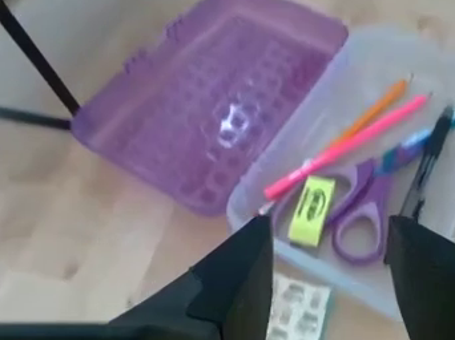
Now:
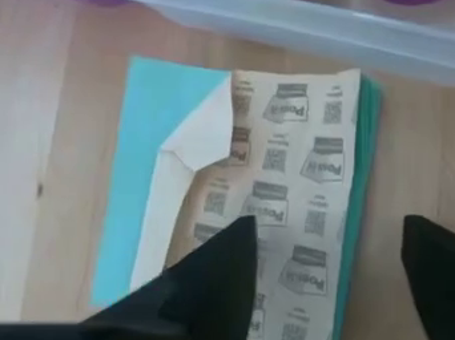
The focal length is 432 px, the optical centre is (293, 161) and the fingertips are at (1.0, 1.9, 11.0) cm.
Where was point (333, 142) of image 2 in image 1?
[313, 317]
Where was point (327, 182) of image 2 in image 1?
[307, 335]
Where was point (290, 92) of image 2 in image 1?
[296, 289]
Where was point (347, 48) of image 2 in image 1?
[328, 279]
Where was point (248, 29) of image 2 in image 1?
[283, 257]
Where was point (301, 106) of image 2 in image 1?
[300, 297]
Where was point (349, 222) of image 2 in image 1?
out of view
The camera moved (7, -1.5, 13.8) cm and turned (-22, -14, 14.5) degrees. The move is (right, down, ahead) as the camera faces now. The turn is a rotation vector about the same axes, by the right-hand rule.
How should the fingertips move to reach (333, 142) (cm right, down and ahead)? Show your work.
Same point in image 1: (313, 317)
Lens distortion: small
Without the rotation = (313, 317) rotated by (22, 14, -14.5) degrees = (436, 126)
Shift in x = 436 - 333 = 103 px
Pixels from centre = 436 - 293 = 143 px
Depth = (focal length * move right - pixels from centre * move ahead) / shift = (432 * 7 - 143 * 13.8) / 103 = (3024 - 1973.4) / 103 = 1050.6 / 103 = 10.2 cm
Right of the camera = (x - centre x) * depth / focal length = (333 - 293) * 10.2 / 432 = 0.9 cm
Down from the camera = (y - centre y) * depth / focal length = (142 - 161) * 10.2 / 432 = -0.4 cm
Offset = (right, down, depth) - fingertips = (0.9, -0.4, 10.2) - (1.0, 1.9, 11.0) = (-0.1, -2.3, -0.8) cm
Is that point where the fingertips would close? no
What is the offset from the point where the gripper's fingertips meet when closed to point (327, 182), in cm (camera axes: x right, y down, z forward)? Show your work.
Same point in image 1: (307, 335)
Lens distortion: small
Without the rotation = (307, 335) rotated by (22, 14, -14.5) degrees = (433, 143)
Shift in x = 433 - 327 = 106 px
Pixels from centre = 433 - 293 = 140 px
Depth = (focal length * move right - pixels from centre * move ahead) / shift = (432 * 7 - 140 * 13.8) / 106 = (3024 - 1932) / 106 = 1092 / 106 = 10.3 cm
Right of the camera = (x - centre x) * depth / focal length = (327 - 293) * 10.3 / 432 = 0.8 cm
Down from the camera = (y - centre y) * depth / focal length = (182 - 161) * 10.3 / 432 = 0.5 cm
Offset = (right, down, depth) - fingertips = (0.8, 0.5, 10.3) - (1.0, 1.9, 11.0) = (-0.2, -1.4, -0.7) cm
Is that point where the fingertips would close? maybe
